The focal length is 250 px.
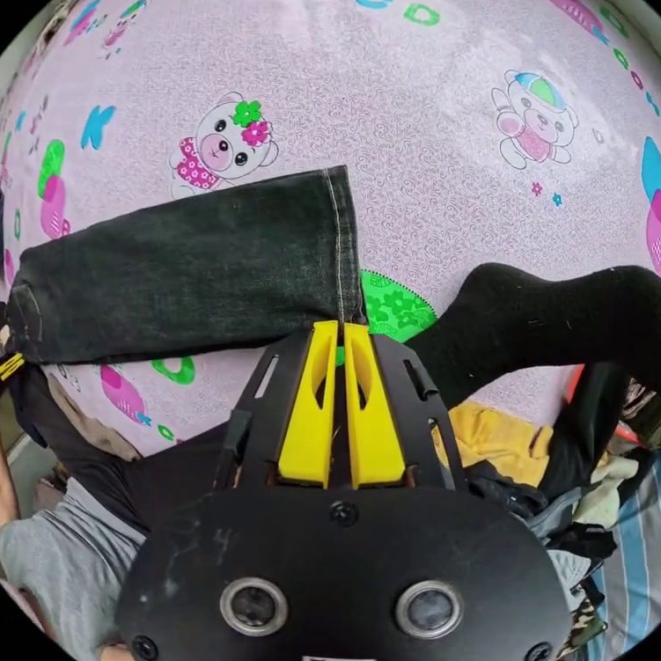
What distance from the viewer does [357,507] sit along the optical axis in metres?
0.046

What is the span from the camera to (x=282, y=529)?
0.042 m

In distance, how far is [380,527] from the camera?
42 millimetres

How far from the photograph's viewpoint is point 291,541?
40 millimetres

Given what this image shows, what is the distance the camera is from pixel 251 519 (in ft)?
0.141
